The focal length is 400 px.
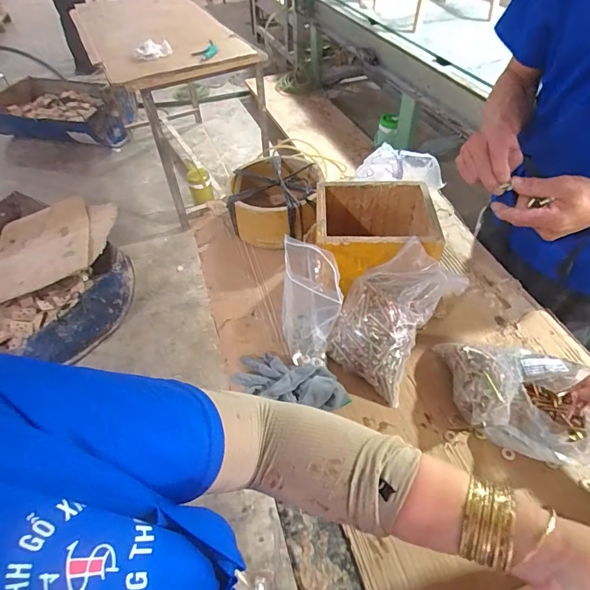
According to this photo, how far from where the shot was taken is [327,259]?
1.945ft

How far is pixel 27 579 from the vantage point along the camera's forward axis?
167mm

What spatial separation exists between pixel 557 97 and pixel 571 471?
60.0cm

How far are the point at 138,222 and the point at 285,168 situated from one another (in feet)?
5.595

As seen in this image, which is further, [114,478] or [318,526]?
[318,526]

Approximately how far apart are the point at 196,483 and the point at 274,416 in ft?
0.266

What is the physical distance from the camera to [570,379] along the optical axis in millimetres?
626

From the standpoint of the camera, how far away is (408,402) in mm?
656

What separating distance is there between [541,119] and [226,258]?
671mm

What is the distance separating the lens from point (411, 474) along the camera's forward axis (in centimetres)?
28.8

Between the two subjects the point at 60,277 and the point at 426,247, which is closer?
the point at 426,247

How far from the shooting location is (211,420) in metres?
0.281

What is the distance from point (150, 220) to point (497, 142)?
7.151 ft

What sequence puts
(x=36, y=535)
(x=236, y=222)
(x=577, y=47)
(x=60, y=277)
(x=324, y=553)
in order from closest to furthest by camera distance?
1. (x=36, y=535)
2. (x=324, y=553)
3. (x=577, y=47)
4. (x=236, y=222)
5. (x=60, y=277)

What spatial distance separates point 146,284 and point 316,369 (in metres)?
1.555

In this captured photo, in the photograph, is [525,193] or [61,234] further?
[61,234]

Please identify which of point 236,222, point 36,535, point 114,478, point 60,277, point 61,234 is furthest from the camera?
point 61,234

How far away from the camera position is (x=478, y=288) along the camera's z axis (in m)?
0.823

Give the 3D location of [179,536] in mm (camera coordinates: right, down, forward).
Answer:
(-65, 136, 227)

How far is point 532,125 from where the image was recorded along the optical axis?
2.414ft

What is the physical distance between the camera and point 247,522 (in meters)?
1.293

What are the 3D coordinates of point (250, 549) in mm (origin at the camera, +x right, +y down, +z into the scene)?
(-137, 783, 1237)

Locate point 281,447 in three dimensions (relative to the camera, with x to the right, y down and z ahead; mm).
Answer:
(-11, 117, 308)
